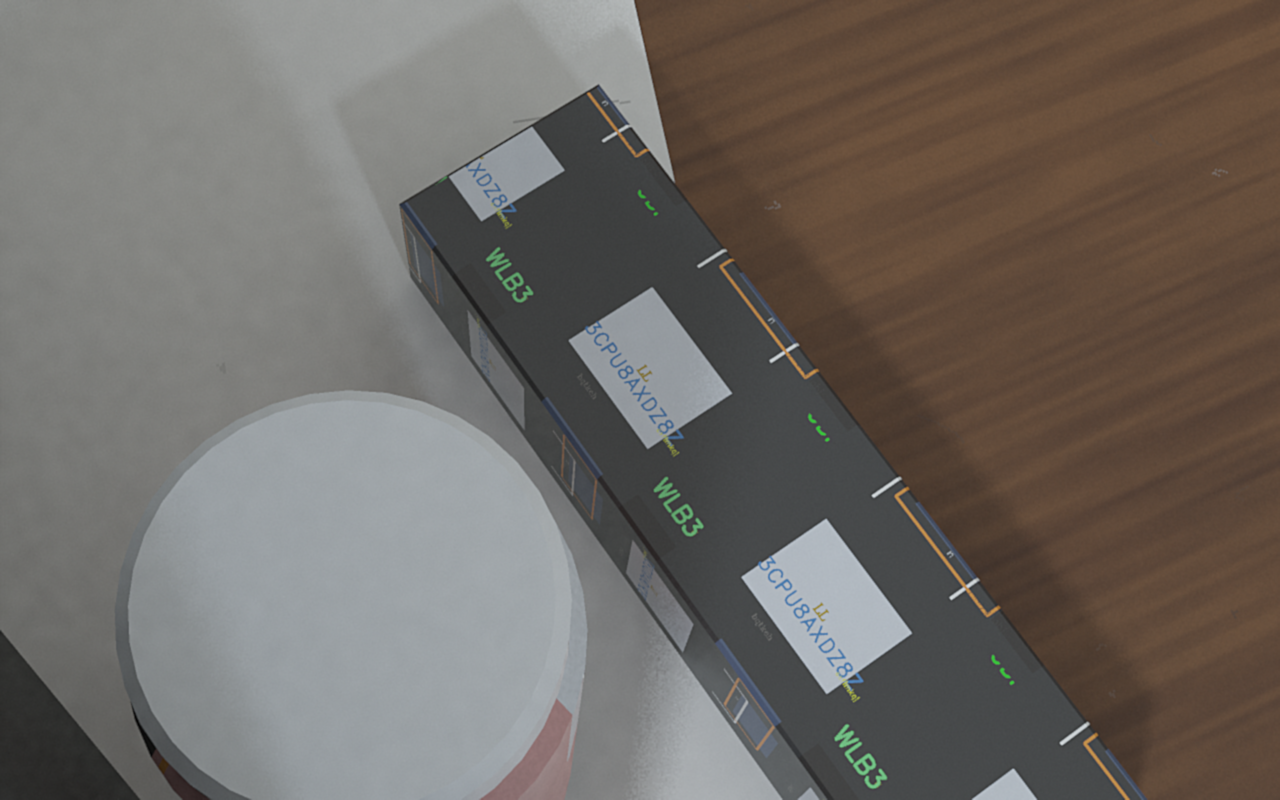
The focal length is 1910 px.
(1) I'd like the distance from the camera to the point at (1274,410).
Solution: 0.384 meters
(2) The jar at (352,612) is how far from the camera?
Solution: 0.232 meters
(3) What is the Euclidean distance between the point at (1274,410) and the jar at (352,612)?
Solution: 0.224 meters
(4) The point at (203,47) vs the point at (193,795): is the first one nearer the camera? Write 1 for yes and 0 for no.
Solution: 0
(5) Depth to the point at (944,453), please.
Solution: 0.377 meters
